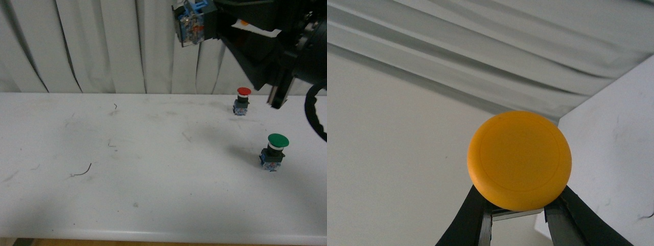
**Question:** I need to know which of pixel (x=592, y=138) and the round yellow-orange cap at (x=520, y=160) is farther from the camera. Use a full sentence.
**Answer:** Of pixel (x=592, y=138) and the round yellow-orange cap at (x=520, y=160), the one farther from the camera is pixel (x=592, y=138).

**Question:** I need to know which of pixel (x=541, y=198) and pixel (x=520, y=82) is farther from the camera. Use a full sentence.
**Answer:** Of pixel (x=541, y=198) and pixel (x=520, y=82), the one farther from the camera is pixel (x=520, y=82).

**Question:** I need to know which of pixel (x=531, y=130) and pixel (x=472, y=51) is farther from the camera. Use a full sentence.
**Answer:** Of pixel (x=531, y=130) and pixel (x=472, y=51), the one farther from the camera is pixel (x=472, y=51).

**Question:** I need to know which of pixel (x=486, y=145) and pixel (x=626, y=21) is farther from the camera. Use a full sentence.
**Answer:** Of pixel (x=486, y=145) and pixel (x=626, y=21), the one farther from the camera is pixel (x=626, y=21).

